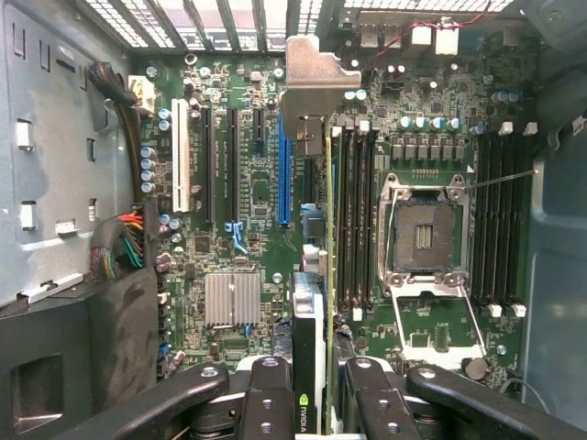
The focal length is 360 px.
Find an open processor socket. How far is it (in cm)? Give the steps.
Position in the image: (424, 235)
Endpoints: (423, 186), (423, 291)
Apparent size = 291 - 186 = 105 px
Physical size ≈ 8.5 cm
Distance from the camera = focal length × physical size / apparent size = 360 × 8.5 / 105 = 29.1 cm
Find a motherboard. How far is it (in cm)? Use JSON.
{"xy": [229, 247], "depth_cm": 29.6}
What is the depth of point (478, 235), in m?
0.299
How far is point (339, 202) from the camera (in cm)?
29.3
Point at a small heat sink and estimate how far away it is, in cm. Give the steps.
Position in the image: (233, 298)
Endpoints: (204, 298), (260, 298)
Apparent size = 260 - 204 = 56 px
Physical size ≈ 4.5 cm
Distance from the camera = focal length × physical size / apparent size = 360 × 4.5 / 56 = 28.9 cm
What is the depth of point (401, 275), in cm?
29.9
